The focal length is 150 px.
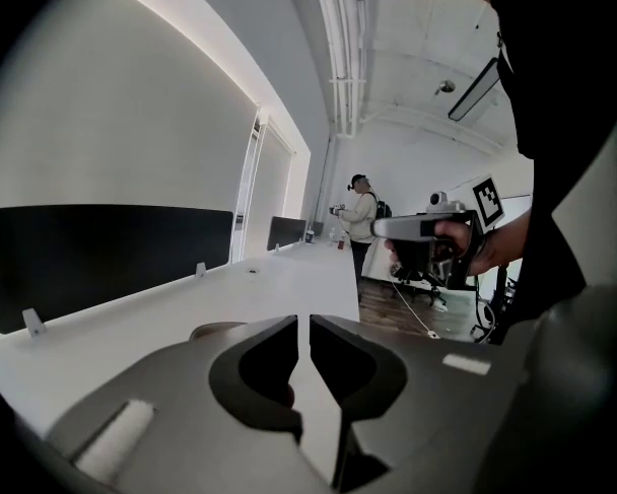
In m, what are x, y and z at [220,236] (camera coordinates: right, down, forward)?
(-0.358, -0.040, 0.572)

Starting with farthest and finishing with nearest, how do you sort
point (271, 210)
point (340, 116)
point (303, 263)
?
point (340, 116) → point (271, 210) → point (303, 263)

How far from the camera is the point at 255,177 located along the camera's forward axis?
103.7 centimetres

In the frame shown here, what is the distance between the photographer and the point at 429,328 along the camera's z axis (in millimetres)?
1650

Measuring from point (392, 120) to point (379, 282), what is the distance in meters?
3.446

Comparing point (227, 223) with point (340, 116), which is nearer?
point (227, 223)

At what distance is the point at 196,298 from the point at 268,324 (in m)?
0.447

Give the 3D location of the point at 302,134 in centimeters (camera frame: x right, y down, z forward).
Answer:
(-4.9, -107.8, 125.8)

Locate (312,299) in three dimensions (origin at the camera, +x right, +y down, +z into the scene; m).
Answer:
(0.013, 0.196, 0.551)

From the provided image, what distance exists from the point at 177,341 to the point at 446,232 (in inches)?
19.67

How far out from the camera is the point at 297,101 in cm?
97.4

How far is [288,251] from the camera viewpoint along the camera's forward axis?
1.208 metres

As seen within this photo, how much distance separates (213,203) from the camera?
2.352 ft

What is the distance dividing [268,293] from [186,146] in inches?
27.55

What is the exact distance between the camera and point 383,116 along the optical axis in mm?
2419

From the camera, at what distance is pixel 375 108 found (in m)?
2.338

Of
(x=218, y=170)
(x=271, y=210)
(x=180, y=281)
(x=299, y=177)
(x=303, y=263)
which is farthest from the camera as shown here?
(x=299, y=177)

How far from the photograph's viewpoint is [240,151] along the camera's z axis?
0.790m

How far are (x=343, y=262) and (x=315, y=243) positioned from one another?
64.7 centimetres

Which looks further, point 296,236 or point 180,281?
point 296,236

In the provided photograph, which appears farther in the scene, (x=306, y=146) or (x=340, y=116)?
(x=340, y=116)

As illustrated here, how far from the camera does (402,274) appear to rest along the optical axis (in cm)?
256.9

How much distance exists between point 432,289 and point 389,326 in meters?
1.817
